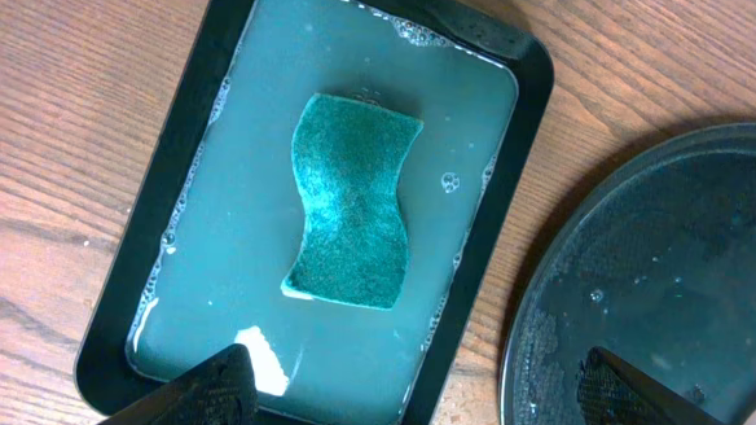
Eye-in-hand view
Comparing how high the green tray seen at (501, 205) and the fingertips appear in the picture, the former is higher.
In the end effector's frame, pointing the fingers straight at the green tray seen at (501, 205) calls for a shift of 5.2 centimeters right and 3.4 centimeters down.
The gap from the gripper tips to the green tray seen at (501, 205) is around 17.7 centimeters.
